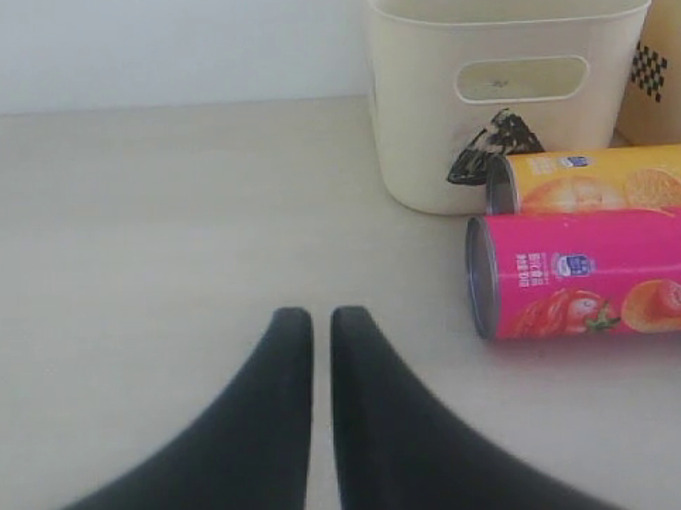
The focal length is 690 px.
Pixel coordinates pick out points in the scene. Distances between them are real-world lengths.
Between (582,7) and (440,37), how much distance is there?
195 mm

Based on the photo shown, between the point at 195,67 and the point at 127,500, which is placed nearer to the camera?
the point at 127,500

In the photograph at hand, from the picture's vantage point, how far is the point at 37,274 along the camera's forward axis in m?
0.451

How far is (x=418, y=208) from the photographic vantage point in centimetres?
49.6

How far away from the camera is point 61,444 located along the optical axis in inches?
13.45

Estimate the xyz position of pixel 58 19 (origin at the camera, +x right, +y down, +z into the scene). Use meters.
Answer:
(-0.254, -0.213, 0.610)

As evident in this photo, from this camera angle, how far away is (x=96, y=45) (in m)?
0.628

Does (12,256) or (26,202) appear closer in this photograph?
(12,256)

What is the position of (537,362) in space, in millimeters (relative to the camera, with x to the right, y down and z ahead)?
(104, 56, 379)

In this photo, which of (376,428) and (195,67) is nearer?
(376,428)

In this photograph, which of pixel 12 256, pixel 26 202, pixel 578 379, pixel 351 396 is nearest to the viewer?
pixel 351 396

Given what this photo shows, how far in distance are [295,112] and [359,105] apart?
0.062 metres

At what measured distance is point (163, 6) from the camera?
611mm

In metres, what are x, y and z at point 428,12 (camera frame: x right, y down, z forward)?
(0.081, -0.224, 0.627)

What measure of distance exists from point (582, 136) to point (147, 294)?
296mm

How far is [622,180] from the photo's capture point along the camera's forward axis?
406 mm

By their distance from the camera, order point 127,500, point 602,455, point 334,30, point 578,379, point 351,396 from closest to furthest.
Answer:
point 127,500
point 351,396
point 602,455
point 578,379
point 334,30

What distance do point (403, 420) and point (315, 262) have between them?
377 millimetres

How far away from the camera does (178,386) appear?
0.370 meters

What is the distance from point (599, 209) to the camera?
0.399m

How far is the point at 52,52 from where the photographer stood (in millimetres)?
629

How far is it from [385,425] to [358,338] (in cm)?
2.6

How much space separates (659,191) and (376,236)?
0.176 m
